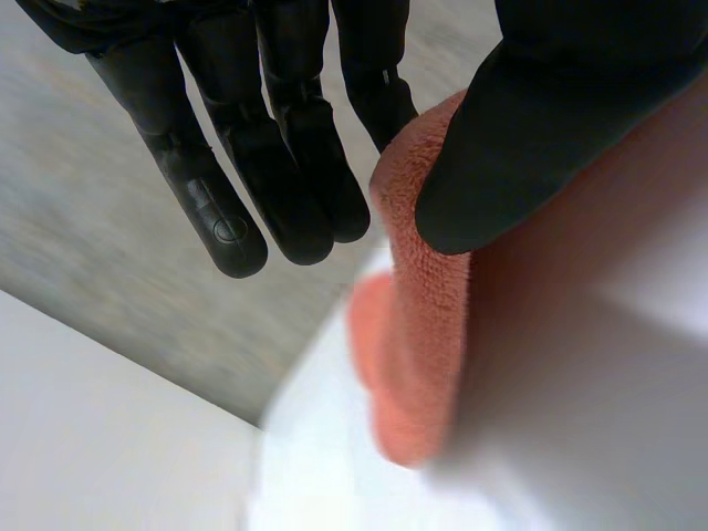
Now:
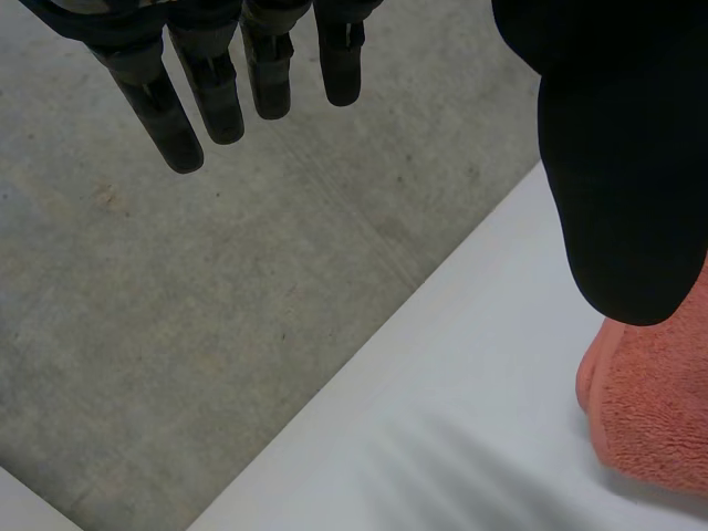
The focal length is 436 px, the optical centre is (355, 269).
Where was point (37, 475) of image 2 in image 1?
[138, 351]
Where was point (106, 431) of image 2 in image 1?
[187, 305]
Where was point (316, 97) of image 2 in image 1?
out of view
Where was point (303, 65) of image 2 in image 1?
out of view
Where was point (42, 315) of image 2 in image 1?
[93, 202]
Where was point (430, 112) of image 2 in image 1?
out of view
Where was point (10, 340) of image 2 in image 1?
[73, 231]
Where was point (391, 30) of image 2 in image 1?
out of view
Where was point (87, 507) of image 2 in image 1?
[190, 374]
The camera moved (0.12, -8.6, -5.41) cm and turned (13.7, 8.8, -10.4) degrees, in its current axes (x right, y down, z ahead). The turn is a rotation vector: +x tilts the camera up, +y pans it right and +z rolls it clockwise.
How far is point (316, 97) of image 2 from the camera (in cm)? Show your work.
Same point in image 1: out of view, so can't triangulate
Depth ≈ 66.9 cm
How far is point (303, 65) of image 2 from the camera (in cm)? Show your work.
Same point in image 1: out of view, so can't triangulate
Depth ≈ 66.3 cm
